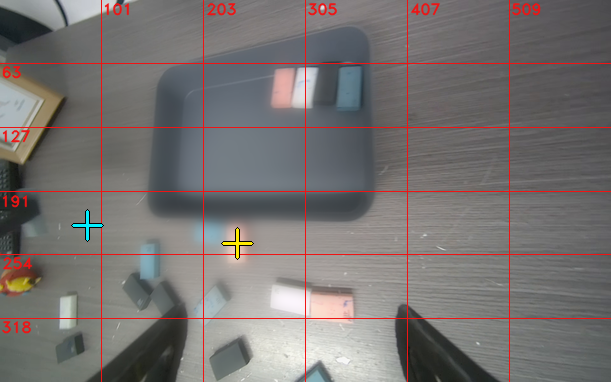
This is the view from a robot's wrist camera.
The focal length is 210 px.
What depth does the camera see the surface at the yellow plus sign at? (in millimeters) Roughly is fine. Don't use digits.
Two hundred sixty-three millimetres
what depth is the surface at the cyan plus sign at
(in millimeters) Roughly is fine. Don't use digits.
Three hundred sixty millimetres
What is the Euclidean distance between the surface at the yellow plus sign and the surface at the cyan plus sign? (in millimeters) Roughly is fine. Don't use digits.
Two hundred ninety-seven millimetres
